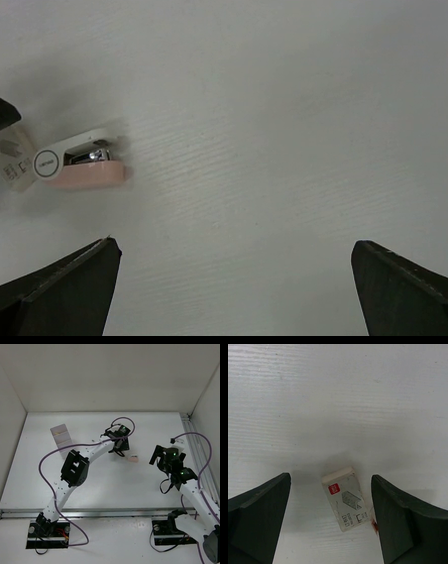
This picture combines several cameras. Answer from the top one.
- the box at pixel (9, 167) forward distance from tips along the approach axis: 0.141 metres.
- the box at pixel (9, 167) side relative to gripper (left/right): Left.
